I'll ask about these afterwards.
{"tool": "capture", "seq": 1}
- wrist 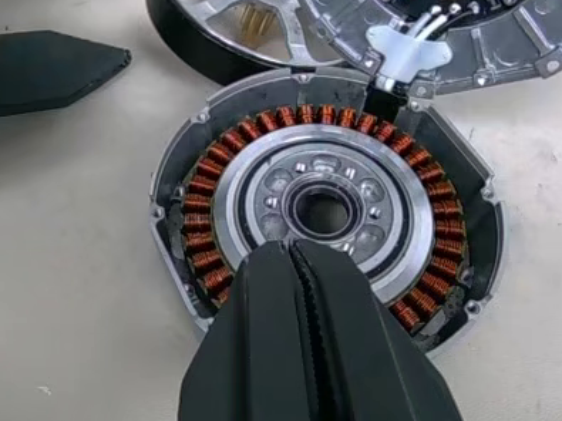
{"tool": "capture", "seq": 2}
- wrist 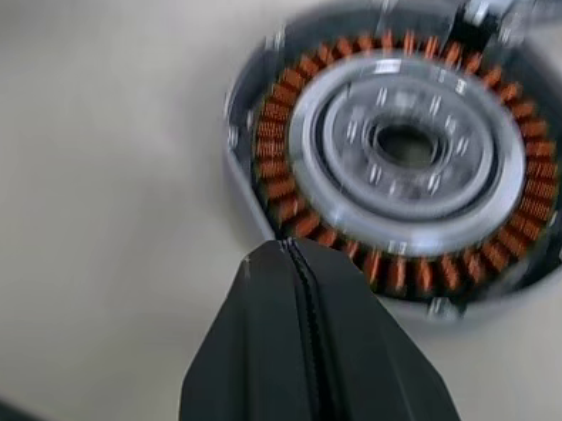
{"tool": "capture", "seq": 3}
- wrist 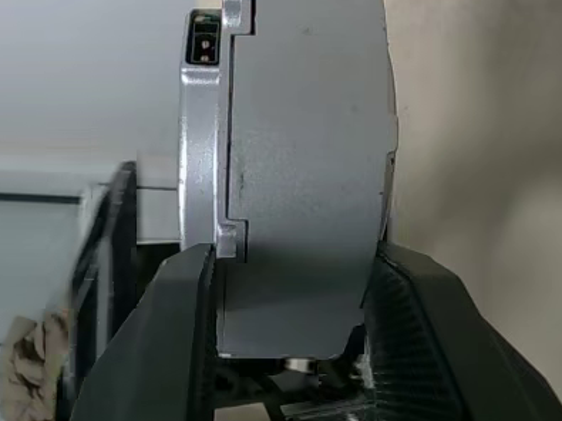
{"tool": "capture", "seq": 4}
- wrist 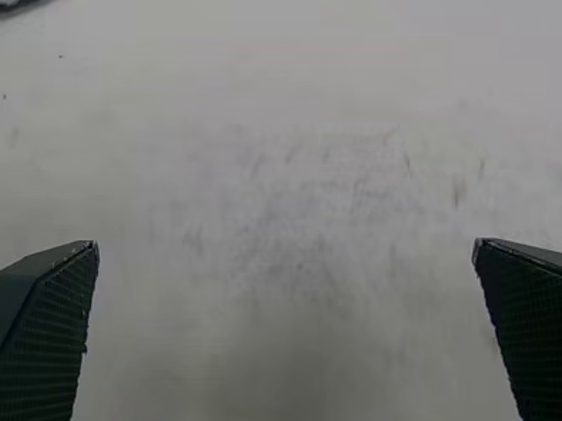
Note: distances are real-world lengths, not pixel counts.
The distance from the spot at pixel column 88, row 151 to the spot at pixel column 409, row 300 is 4.7 in.
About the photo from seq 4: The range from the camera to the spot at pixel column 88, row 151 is 7.8 in.
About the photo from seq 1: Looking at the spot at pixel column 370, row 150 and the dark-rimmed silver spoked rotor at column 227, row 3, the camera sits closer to the spot at pixel column 370, row 150.
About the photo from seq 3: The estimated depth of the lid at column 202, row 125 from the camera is 3.8 in.
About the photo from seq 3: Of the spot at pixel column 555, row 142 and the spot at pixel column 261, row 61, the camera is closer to the spot at pixel column 261, row 61.
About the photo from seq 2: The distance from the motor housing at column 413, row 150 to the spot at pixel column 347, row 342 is 3.6 in.
